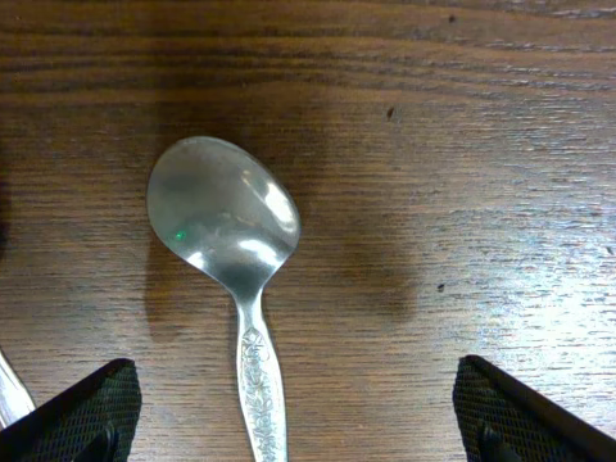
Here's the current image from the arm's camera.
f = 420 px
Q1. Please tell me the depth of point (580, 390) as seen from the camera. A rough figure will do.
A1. 120mm.

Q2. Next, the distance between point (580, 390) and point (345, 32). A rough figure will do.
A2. 118mm.

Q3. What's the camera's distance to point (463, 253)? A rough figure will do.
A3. 98mm.

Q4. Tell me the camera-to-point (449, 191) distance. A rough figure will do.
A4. 91mm.

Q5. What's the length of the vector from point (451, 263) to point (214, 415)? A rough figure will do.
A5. 76mm.

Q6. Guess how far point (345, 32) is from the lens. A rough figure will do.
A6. 76mm.

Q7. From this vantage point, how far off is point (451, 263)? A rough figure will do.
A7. 99mm.

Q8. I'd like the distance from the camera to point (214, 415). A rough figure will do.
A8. 115mm.

